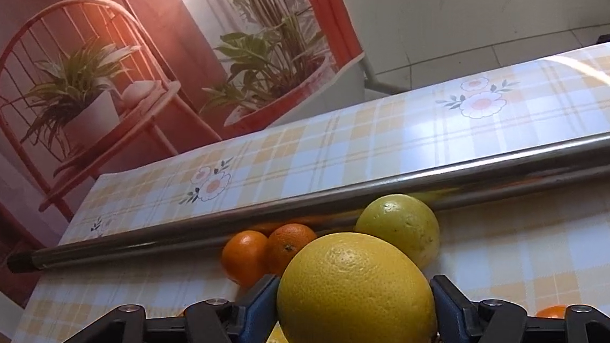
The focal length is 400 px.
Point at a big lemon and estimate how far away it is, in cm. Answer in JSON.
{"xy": [354, 305], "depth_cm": 11.0}
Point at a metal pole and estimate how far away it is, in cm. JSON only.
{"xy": [593, 157], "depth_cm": 21.0}
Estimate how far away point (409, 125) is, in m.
0.339
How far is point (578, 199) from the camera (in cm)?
21.9
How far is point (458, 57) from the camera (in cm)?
130.8
